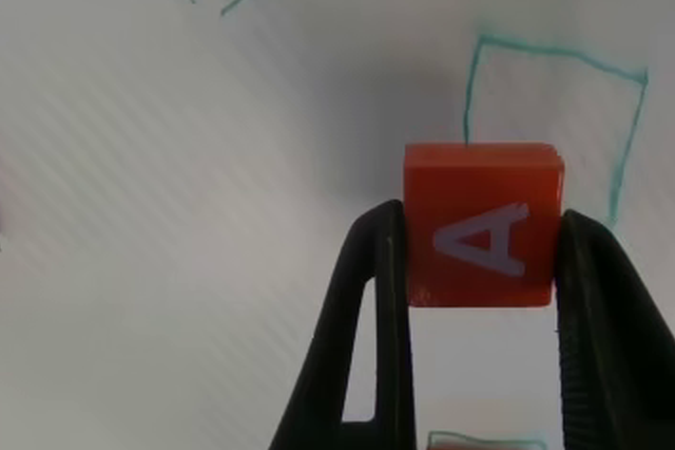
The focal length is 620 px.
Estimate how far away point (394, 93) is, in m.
0.142
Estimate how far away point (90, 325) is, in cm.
16.8
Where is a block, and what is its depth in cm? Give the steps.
Position in the image: (483, 188)
Edges: (483, 145), (483, 306)
Apparent size = 306 - 145 = 161 px
Actual size ~ 3.1 cm
Distance = focal length * actual size / apparent size = 620 * 3.1 / 161 = 11.9 cm
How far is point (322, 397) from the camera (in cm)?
8.4
